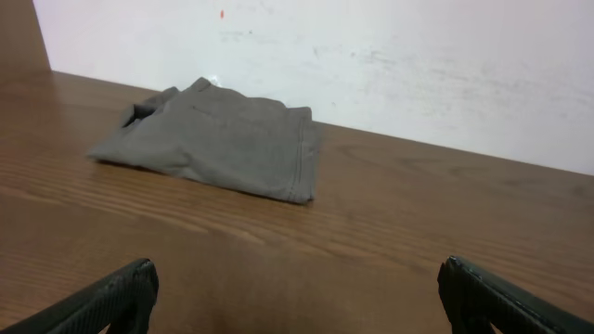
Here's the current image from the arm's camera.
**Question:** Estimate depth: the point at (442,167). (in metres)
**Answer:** Depth: 0.540 metres.

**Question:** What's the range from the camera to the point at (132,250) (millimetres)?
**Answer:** 286 millimetres from the camera.

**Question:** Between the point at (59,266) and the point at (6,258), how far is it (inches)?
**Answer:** 1.7 inches or so.

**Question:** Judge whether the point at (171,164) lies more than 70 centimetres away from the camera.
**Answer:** nope

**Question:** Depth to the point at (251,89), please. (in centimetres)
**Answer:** 59.4 centimetres or so.

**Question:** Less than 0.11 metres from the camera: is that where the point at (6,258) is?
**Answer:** nope

